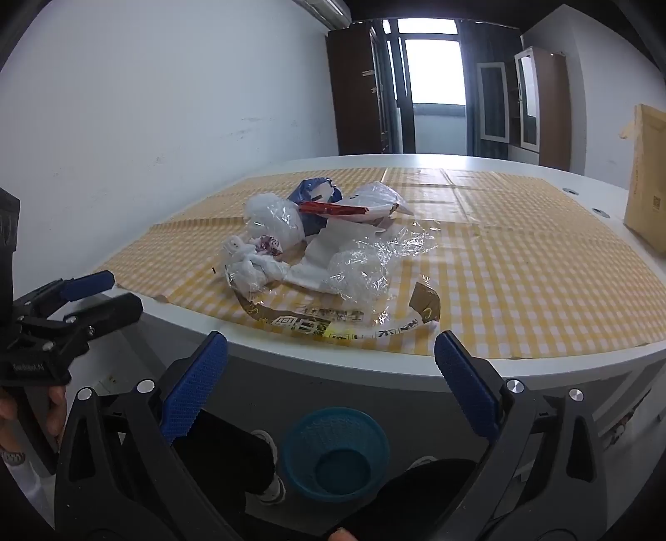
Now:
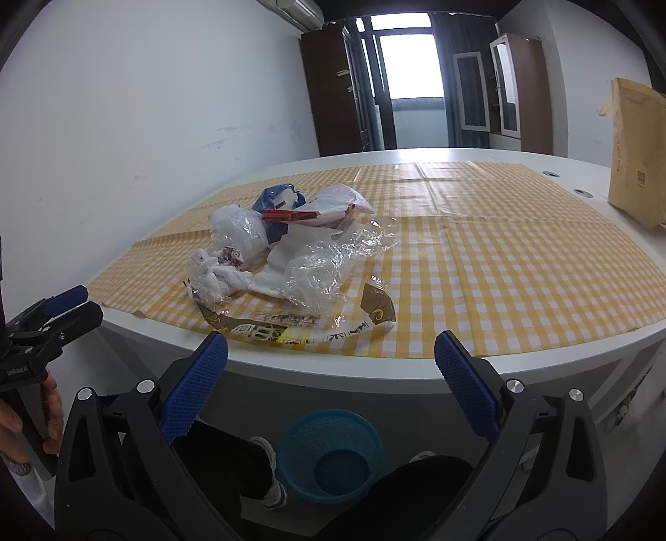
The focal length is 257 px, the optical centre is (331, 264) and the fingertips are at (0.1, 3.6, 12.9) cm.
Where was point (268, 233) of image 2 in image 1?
[304, 226]
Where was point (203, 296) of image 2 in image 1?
[240, 284]
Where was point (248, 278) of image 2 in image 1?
[285, 269]
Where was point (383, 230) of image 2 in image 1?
[425, 232]
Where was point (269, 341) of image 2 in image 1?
[314, 334]
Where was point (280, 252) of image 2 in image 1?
[319, 246]
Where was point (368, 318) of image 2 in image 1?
[418, 317]
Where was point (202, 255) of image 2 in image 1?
[237, 242]
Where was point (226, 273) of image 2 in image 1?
[264, 262]
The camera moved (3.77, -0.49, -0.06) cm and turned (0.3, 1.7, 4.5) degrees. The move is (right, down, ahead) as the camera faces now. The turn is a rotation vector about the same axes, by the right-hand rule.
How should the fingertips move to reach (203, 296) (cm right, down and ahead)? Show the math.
In image 1: (240, 284)
Lens distortion: too large to triangulate
Depth ≈ 24.9 cm
Right of the camera ≈ -13.6 cm
Down from the camera ≈ 3.4 cm
Offset = (right, down, depth) - fingertips = (-13.6, 3.4, 24.9) - (0.1, 3.6, 12.9) = (-13.7, -0.2, 12.0) cm
Would closing now pinch that exact spot? no
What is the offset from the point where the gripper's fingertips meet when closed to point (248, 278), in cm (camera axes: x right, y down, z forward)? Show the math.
In image 1: (285, 269)
Lens distortion: too large to triangulate
Depth ≈ 29.6 cm
Right of the camera ≈ -9.9 cm
Down from the camera ≈ 1.7 cm
Offset = (right, down, depth) - fingertips = (-9.9, 1.7, 29.6) - (0.1, 3.6, 12.9) = (-10.0, -1.9, 16.7) cm
Would closing now pinch that exact spot? no
